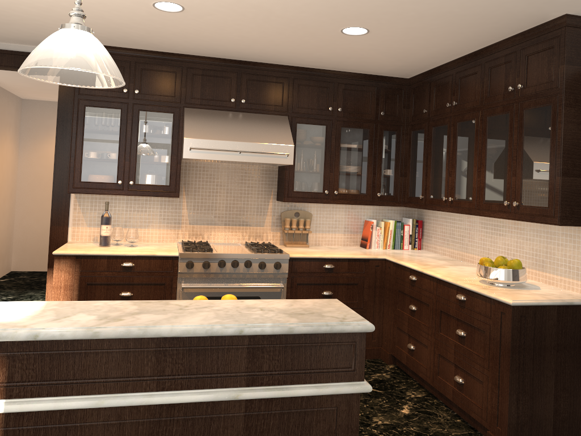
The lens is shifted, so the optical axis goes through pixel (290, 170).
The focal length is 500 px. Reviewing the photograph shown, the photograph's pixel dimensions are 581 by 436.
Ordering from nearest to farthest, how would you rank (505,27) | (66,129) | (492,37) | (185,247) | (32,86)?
(505,27)
(492,37)
(185,247)
(66,129)
(32,86)

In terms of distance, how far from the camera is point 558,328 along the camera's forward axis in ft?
9.61

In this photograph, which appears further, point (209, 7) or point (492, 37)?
point (492, 37)

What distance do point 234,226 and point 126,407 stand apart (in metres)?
3.40

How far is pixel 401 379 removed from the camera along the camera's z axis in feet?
13.1

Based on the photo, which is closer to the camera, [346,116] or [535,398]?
[535,398]

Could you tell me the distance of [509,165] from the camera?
340cm

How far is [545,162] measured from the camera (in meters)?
3.09

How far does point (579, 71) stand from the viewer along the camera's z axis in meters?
3.00

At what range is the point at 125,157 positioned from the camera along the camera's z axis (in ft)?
14.0

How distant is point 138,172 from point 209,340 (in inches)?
121

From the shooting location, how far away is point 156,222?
4.59 metres

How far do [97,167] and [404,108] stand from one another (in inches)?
113

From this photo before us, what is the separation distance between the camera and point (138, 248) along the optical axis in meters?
4.14

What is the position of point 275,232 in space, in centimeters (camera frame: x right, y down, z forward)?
(-15, 60, 486)

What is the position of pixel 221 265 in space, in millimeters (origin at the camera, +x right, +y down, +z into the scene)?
(-556, 764, 4039)

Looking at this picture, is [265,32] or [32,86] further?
[32,86]

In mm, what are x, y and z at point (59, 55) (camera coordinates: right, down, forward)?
(-683, -341, 1481)

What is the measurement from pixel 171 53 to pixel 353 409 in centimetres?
352

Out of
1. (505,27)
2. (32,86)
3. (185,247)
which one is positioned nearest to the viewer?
(505,27)

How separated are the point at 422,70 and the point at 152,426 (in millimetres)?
3855

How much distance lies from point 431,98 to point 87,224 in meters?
3.26

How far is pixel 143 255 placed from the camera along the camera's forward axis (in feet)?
13.0
